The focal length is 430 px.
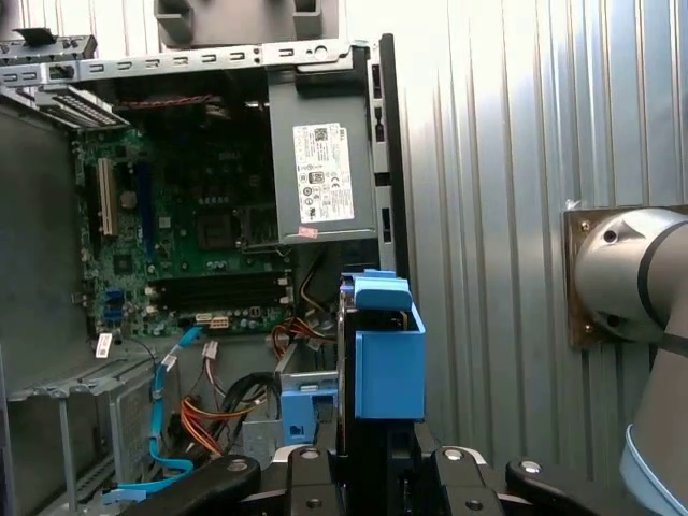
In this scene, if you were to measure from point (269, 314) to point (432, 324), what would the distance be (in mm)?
192

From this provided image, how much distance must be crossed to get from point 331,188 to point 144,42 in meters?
0.34

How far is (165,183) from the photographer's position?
48.1 cm

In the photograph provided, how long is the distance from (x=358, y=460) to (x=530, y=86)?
0.51 meters

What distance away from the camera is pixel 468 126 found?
496 millimetres

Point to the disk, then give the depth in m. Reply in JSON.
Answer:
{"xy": [383, 360], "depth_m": 0.115}

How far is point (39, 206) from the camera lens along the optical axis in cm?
42.7

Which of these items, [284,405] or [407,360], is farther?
[284,405]

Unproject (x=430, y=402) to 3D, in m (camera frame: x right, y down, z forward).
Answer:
(0.103, 0.165, 0.506)

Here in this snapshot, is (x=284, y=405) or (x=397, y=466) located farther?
(x=284, y=405)

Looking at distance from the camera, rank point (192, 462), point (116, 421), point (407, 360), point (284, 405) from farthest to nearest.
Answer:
point (192, 462) → point (116, 421) → point (284, 405) → point (407, 360)

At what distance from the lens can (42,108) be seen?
384 mm

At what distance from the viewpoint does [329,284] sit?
491 millimetres

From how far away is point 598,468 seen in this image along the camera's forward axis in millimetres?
506

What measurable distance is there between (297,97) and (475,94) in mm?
256

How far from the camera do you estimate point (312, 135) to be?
34.0 centimetres

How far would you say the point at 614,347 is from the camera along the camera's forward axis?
50.2cm

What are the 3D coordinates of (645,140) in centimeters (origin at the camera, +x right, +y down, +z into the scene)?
(35.6, -14.6, 49.7)

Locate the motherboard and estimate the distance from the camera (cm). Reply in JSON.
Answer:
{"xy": [204, 226], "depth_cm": 48.1}
